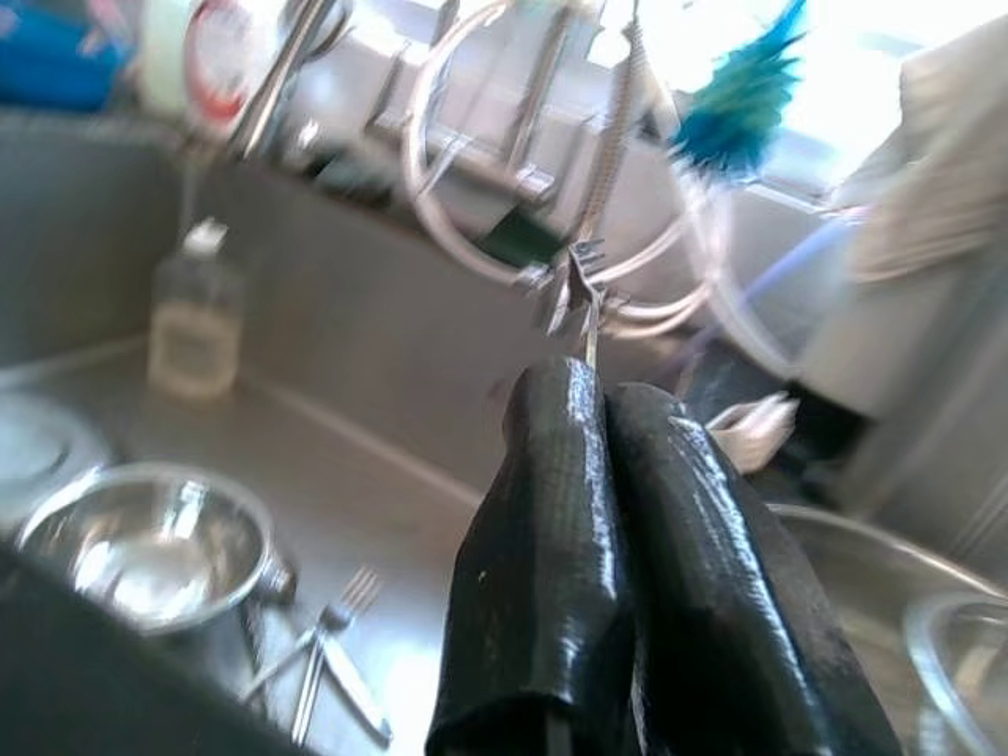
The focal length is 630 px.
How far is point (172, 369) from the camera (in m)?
0.623
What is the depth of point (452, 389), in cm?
58.8
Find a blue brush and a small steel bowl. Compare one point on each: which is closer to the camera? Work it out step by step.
Blue brush: at (726, 133), depth: about 37.1 cm
Small steel bowl: at (166, 544), depth: about 45.7 cm
Comparison: 37.1 < 45.7
Closer to the camera: blue brush
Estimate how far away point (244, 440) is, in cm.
59.4
